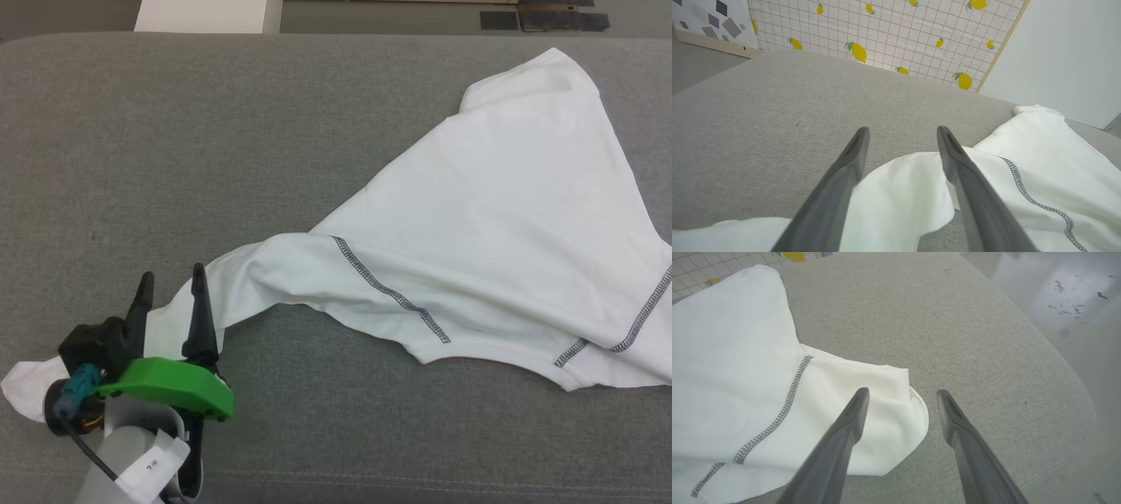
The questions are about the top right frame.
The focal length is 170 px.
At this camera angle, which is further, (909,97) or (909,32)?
(909,32)

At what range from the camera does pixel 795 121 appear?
21.4 cm

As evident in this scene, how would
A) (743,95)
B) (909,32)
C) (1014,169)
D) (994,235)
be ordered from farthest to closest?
(909,32), (743,95), (1014,169), (994,235)

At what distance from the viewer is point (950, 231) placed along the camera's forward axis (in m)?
0.158

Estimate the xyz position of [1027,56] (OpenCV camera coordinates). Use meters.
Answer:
(0.748, -0.367, 0.958)

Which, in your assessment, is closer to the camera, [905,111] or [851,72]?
[905,111]

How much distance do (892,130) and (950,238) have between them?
137 mm

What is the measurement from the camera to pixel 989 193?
6.3 centimetres

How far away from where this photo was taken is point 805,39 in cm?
86.1

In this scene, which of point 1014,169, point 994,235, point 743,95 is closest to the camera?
point 994,235

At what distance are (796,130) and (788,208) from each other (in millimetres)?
94

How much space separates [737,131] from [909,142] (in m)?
0.203

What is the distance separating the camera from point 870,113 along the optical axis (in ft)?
0.834

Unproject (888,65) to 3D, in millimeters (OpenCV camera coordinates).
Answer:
(-43, -294, 910)

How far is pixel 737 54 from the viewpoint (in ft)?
3.079

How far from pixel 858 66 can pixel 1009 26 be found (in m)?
0.760

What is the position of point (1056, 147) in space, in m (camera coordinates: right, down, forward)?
(0.253, 0.045, 0.262)

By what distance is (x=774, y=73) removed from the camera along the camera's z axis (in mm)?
295

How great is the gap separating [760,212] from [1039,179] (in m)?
0.283

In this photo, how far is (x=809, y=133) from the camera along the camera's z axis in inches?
8.07

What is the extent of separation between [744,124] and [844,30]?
0.768m

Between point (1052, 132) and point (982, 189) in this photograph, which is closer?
point (982, 189)

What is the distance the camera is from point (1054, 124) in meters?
0.311
